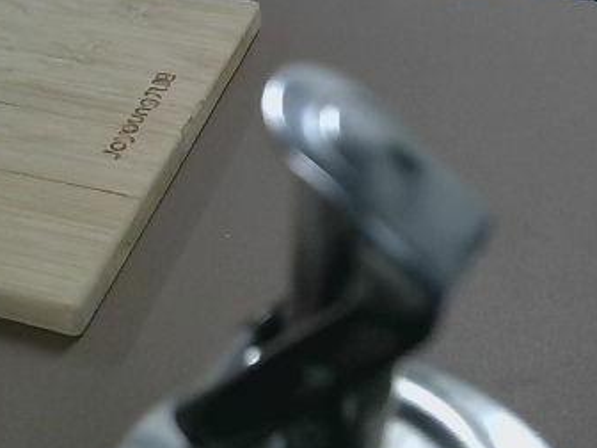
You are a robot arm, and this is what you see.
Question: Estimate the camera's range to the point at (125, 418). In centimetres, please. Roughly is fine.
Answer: 28 cm.

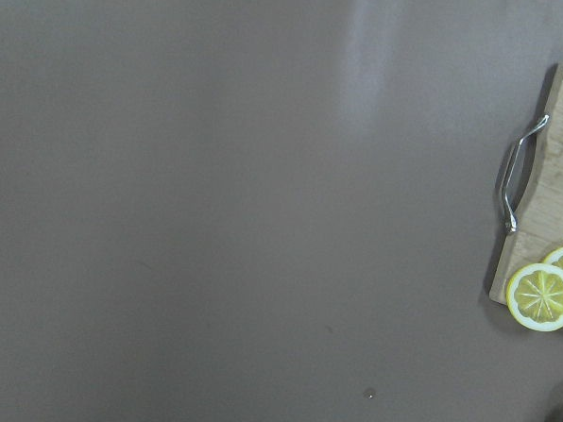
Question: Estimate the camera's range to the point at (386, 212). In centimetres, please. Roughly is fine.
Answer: 39 cm.

